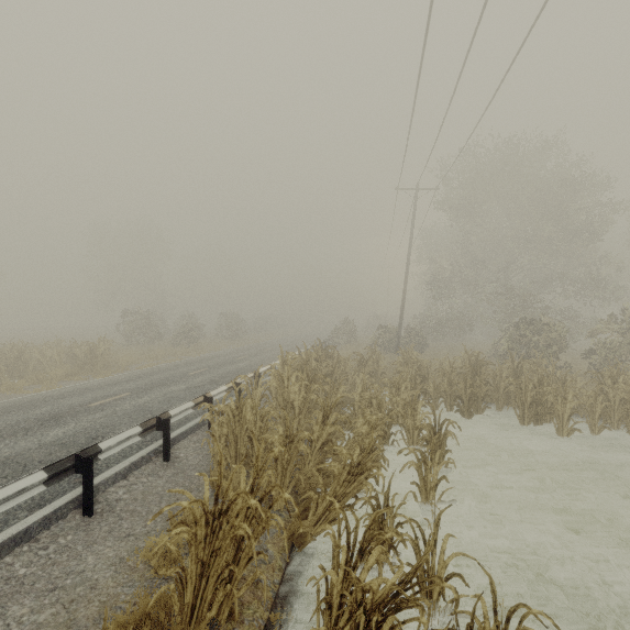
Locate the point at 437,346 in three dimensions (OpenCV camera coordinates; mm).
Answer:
(10806, 2881, 31529)

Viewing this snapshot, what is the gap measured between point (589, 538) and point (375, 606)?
528 centimetres

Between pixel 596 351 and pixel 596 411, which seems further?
pixel 596 351

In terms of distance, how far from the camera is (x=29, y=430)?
26.5 feet

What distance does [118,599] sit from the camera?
363 centimetres

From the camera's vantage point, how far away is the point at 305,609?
4140mm

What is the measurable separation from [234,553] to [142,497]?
3148 mm

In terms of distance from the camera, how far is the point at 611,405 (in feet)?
31.5

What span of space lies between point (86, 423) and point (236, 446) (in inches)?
193

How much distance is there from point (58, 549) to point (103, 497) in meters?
1.22

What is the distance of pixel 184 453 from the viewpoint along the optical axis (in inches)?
296

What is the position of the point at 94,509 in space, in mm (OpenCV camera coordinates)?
(-3415, 3010, 5282)

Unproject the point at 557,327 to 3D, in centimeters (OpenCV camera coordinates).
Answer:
(1154, 60, 1707)

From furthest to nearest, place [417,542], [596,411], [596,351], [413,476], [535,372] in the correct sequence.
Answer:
[596,351]
[535,372]
[596,411]
[413,476]
[417,542]

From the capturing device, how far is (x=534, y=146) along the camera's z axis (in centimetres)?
2759

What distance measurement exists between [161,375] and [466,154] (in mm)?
26392

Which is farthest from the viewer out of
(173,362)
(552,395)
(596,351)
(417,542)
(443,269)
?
(443,269)

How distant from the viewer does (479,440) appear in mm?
10304

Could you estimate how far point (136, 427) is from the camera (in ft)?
21.7

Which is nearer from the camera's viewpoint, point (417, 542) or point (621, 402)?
point (417, 542)

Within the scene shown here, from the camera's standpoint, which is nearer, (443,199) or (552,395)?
(552,395)

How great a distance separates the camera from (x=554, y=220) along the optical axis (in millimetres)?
23529
